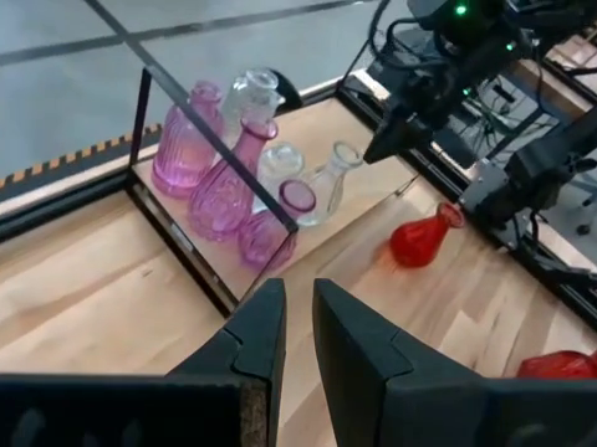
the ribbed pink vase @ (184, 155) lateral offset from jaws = 95 millimetres left
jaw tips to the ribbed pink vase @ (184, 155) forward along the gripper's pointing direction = 317 millimetres
